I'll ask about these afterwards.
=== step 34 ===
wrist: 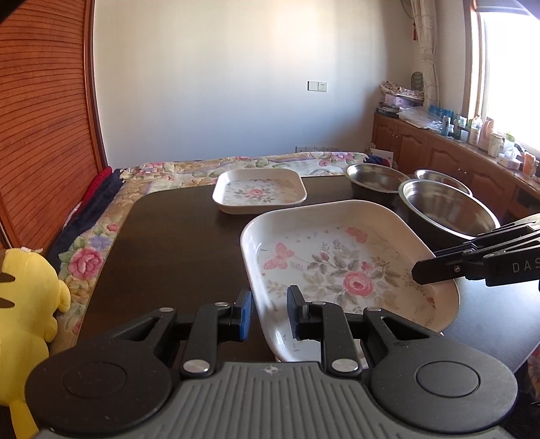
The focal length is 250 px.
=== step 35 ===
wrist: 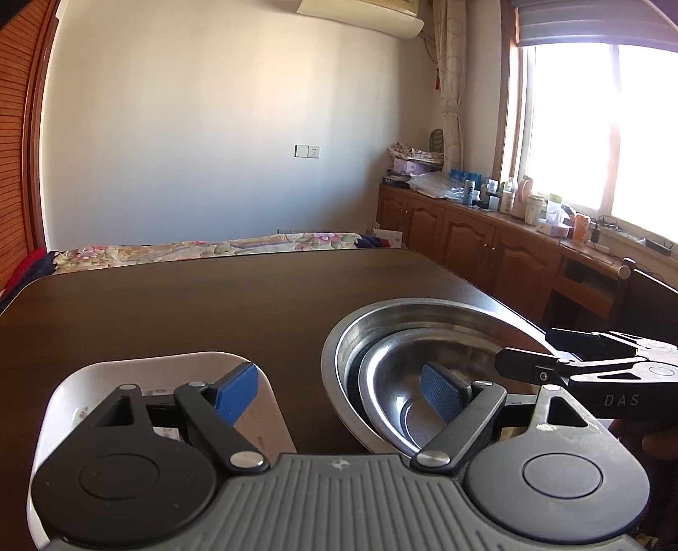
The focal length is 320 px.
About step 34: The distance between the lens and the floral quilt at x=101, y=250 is 62 centimetres.
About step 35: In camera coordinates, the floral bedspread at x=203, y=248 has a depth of 122 centimetres.
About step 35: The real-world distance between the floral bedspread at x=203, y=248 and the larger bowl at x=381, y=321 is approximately 120 centimetres.
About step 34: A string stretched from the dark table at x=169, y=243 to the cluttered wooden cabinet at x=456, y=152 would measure 162 centimetres.
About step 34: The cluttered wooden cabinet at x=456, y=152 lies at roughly 117 centimetres from the camera.
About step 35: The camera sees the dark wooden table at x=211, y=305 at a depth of 32 centimetres.
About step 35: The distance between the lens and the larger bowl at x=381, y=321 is 20 centimetres.
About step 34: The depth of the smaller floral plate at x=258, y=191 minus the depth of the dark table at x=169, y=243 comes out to 11 centimetres.
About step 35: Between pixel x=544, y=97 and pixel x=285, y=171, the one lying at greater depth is pixel x=285, y=171.
